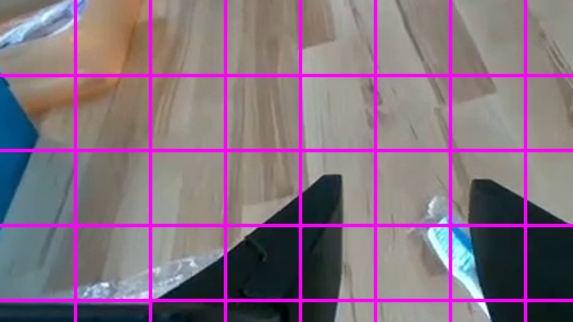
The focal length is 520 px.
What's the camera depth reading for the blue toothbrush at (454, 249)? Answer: Around 0.247 metres.
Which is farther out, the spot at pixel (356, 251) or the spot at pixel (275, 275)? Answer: I think the spot at pixel (356, 251).
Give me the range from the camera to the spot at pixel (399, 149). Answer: Depth: 0.317 metres.
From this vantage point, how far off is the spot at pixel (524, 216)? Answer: 0.081 metres.
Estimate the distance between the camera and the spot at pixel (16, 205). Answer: Its depth is about 0.401 metres.
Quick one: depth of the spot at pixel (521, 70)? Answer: I'd estimate 0.325 metres.
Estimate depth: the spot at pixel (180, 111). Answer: 0.412 metres.
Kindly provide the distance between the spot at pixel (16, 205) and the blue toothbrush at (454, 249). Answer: It's about 0.314 metres.
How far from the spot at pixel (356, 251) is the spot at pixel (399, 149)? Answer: Just about 0.074 metres.
